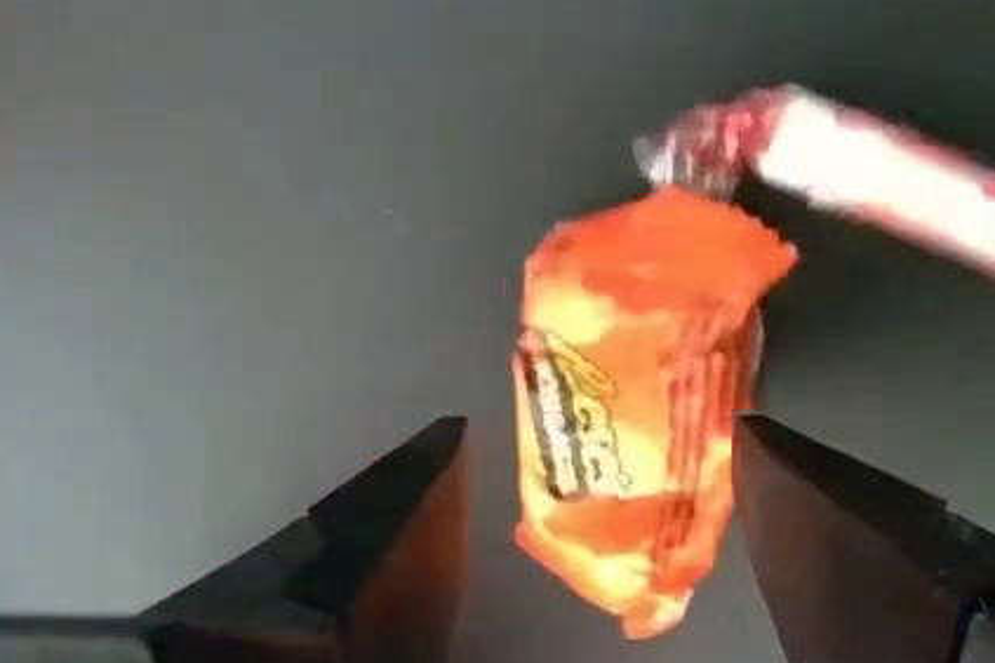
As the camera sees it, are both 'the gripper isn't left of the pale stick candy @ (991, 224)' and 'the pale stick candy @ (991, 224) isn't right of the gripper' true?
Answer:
no
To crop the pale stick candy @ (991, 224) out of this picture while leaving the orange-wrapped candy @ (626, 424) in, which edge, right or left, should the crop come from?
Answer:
right
